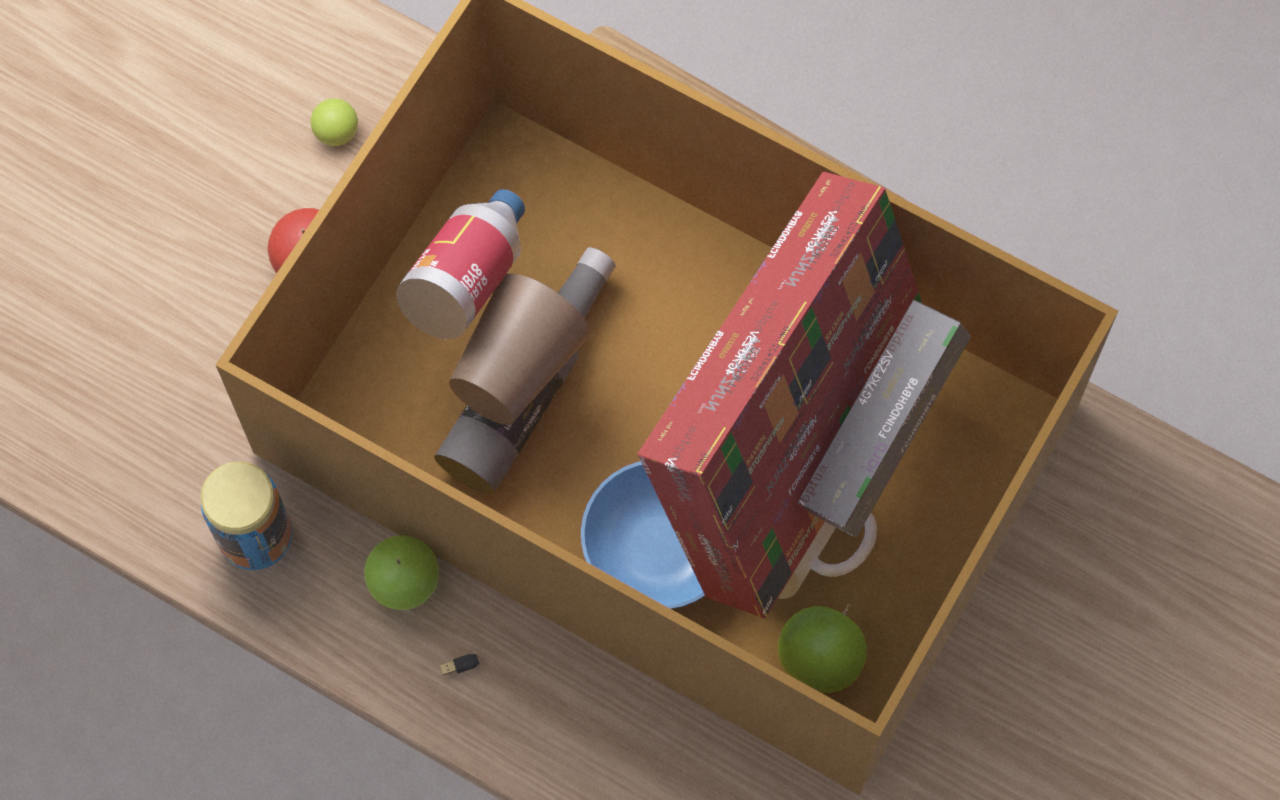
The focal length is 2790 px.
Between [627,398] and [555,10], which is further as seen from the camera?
[555,10]

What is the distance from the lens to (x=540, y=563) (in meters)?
2.214

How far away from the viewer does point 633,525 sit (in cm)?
239.5

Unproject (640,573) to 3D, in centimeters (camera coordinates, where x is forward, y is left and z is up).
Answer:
(238.1, 0.0, -14.8)

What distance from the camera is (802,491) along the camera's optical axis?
7.335 feet

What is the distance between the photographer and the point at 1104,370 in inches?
126.84

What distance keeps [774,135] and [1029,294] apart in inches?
9.65

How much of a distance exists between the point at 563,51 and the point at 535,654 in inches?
20.07

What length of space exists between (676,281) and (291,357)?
1.155 ft

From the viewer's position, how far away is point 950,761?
233.2 cm

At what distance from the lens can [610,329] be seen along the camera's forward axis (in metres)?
2.460

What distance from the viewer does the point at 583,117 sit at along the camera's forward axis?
8.059ft

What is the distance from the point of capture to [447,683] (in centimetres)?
235.7

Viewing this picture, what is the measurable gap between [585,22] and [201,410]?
1092mm

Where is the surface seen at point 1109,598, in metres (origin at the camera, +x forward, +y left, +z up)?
(2.378, -0.400, -0.169)

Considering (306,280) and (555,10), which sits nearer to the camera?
(306,280)

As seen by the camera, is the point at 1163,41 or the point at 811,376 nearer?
the point at 811,376
